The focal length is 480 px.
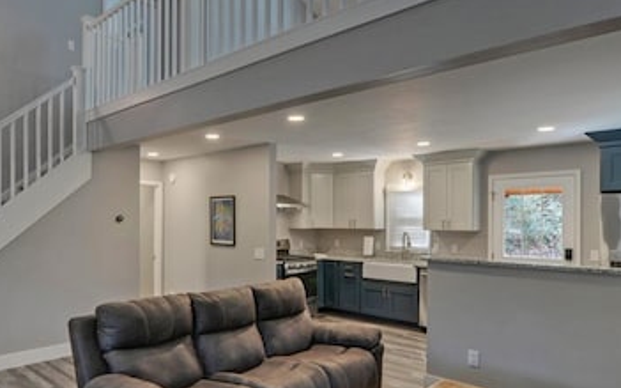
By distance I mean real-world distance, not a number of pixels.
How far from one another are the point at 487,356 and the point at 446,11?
2.75 m

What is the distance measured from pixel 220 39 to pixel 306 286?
4.63 m

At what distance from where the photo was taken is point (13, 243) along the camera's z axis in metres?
4.33

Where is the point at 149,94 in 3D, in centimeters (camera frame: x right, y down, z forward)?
(-147, -89, 419)

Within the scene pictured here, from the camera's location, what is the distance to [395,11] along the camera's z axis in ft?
8.08

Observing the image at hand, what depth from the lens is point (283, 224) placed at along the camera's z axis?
801cm

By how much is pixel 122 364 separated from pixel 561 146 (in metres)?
5.63

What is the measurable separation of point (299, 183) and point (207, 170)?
178 cm

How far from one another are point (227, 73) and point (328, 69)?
96 centimetres

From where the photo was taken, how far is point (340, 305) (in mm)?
7224

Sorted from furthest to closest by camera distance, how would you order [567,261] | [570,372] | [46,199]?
[567,261] → [46,199] → [570,372]

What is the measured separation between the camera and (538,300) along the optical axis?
366cm

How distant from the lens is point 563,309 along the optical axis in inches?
140

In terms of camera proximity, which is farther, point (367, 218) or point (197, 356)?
point (367, 218)

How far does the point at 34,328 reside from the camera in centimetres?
448

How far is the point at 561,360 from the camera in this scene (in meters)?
3.56

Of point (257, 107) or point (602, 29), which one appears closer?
point (602, 29)

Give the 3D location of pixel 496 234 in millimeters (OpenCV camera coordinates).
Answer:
(2404, 548, 6575)

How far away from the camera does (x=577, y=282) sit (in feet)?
11.5

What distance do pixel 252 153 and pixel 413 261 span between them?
2.77m

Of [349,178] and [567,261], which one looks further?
[349,178]

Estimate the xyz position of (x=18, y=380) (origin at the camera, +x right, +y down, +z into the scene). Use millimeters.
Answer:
(-2618, 1662, 3962)

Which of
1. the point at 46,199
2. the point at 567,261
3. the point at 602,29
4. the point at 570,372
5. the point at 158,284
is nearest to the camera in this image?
the point at 602,29
